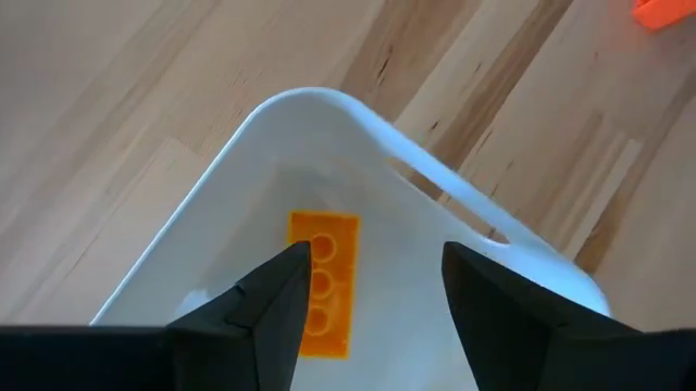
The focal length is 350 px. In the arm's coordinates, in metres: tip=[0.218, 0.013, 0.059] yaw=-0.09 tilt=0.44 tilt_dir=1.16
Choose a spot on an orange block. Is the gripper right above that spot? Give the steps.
Orange block: at (327, 228)
Where the gripper would land: (359, 249)
Offset right in the picture ≈ -0.014 m
Offset up in the picture ≈ 0.009 m
Picture right, in the arm's axes = (cos(yaw), sin(yaw)) = (cos(-0.09), sin(-0.09)) = (0.996, -0.090)
Picture up, in the arm's axes = (-sin(yaw), cos(yaw)) = (0.090, 0.996)
Move = offset right × picture right + offset up × picture up = -0.014 × (0.996, -0.090) + 0.009 × (0.090, 0.996) = (-0.013, 0.010) m
Goal = tip + move = (0.218, 0.013) + (-0.013, 0.010) = (0.205, 0.023) m
Length of the move = √((-0.013)² + 0.010²) = 0.016 m
Lined up (within 0.02 m)? 0.016 < 0.02, so yes
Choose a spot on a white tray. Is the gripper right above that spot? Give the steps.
White tray: at (302, 158)
Where the gripper would land: (359, 249)
Offset right in the picture ≈ -0.024 m
Offset up in the picture ≈ 0.045 m
Picture right, in the arm's axes = (cos(yaw), sin(yaw)) = (cos(-0.09), sin(-0.09)) = (0.996, -0.090)
Picture up, in the arm's axes = (-sin(yaw), cos(yaw)) = (0.090, 0.996)
Move = offset right × picture right + offset up × picture up = -0.024 × (0.996, -0.090) + 0.045 × (0.090, 0.996) = (-0.020, 0.047) m
Goal = tip + move = (0.218, 0.013) + (-0.020, 0.047) = (0.198, 0.060) m
Length of the move = √((-0.020)² + 0.047²) = 0.051 m
Lined up (within 0.02 m)? 0.051 ≥ 0.02, so no
